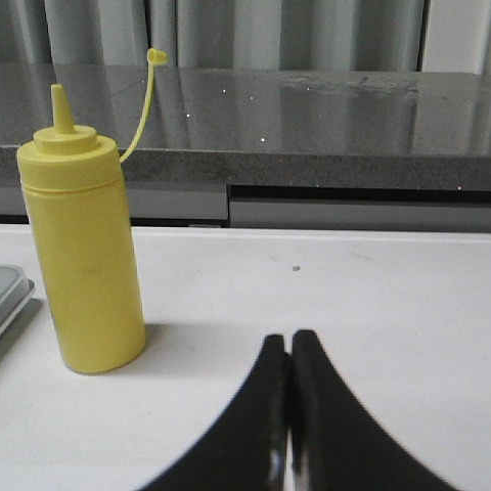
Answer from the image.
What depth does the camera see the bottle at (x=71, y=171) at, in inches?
approx. 12 inches
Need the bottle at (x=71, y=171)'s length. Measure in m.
approx. 0.20 metres
